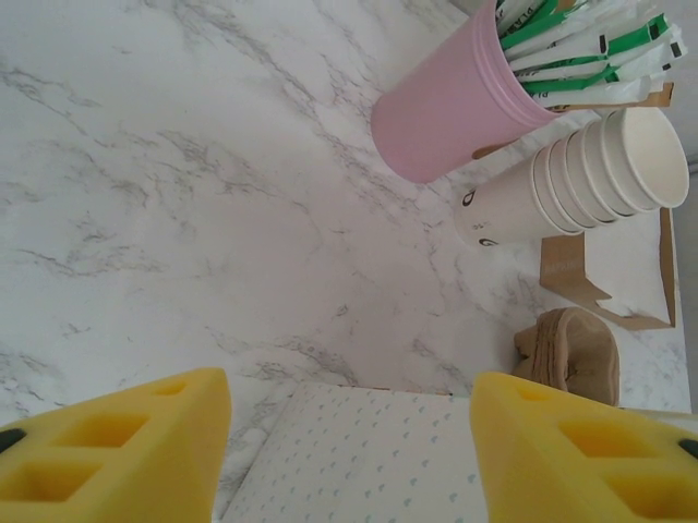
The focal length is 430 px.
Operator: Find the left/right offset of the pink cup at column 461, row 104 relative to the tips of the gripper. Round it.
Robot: 0.09 metres right.
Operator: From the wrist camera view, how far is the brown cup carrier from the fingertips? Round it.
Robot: Approximately 0.39 metres.
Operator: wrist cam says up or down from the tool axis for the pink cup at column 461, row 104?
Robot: Up.
